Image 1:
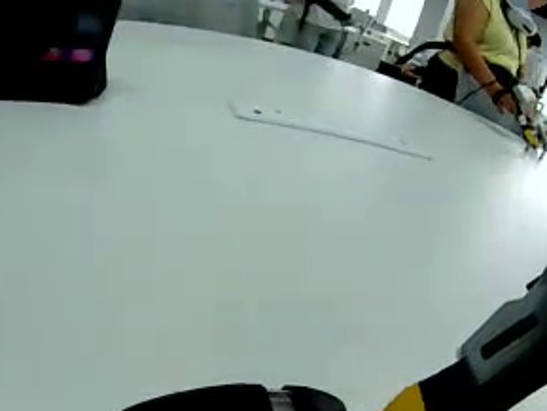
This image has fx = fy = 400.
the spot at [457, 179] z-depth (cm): 56.5
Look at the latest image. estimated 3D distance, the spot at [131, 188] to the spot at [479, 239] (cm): 36.8
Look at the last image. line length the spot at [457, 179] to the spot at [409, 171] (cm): 11.0
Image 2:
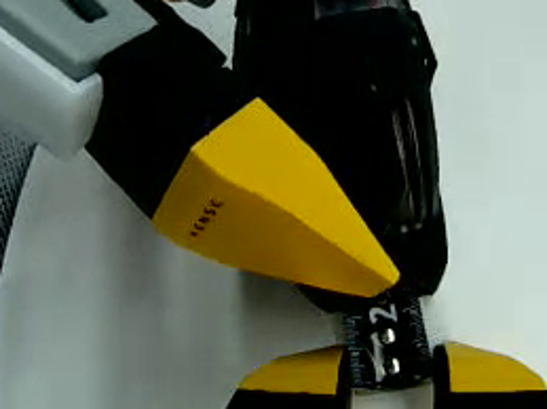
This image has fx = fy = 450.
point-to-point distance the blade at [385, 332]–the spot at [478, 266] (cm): 4.5
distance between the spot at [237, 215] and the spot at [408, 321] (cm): 5.9
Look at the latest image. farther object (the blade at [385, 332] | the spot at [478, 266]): spot at [478, 266]
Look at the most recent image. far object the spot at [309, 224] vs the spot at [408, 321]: spot at [408, 321]
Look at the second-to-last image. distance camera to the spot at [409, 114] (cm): 83.0
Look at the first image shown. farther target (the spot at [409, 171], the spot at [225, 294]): spot at [409, 171]
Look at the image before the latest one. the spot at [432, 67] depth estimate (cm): 146.9
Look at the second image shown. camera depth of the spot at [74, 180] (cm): 22.1
